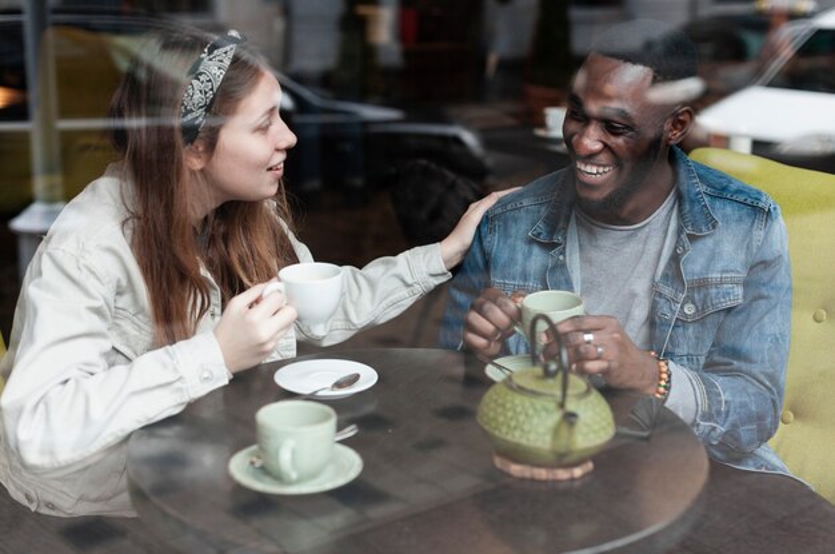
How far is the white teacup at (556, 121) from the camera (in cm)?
247.4
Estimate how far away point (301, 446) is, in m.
1.371
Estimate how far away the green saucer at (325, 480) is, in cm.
143.9
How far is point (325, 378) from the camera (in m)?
1.831
